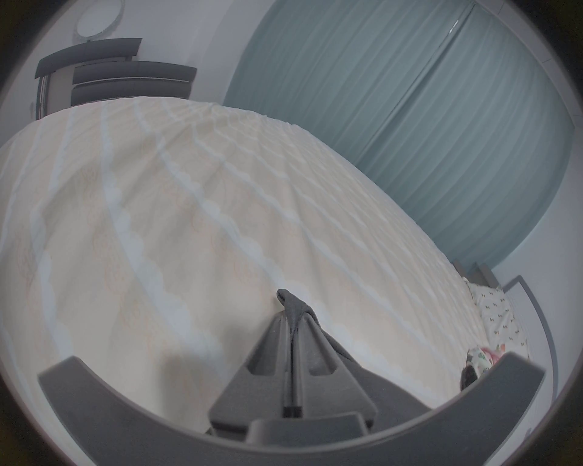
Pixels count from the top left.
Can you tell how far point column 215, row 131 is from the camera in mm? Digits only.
265
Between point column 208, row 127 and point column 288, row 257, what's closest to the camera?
point column 288, row 257
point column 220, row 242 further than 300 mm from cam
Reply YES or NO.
NO.
